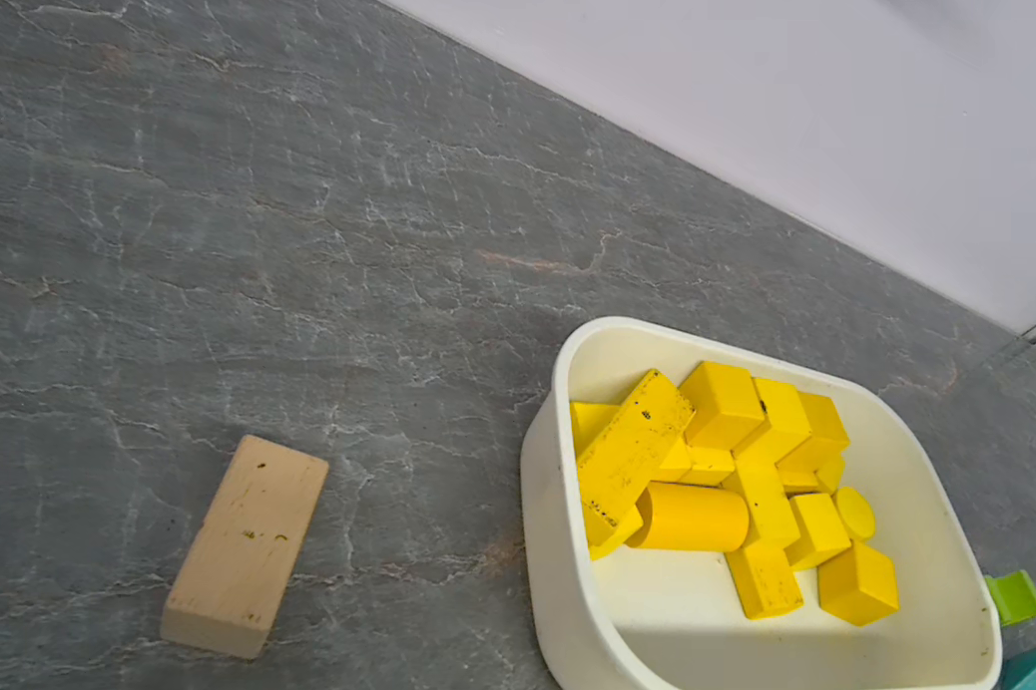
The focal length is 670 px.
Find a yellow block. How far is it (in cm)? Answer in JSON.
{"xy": [858, 578], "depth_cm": 35.7}
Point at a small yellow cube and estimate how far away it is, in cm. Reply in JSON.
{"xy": [719, 387], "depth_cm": 32.8}
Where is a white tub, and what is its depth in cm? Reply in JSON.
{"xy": [746, 661], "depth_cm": 32.7}
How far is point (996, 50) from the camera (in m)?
0.57
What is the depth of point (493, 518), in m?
0.30
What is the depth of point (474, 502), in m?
0.30
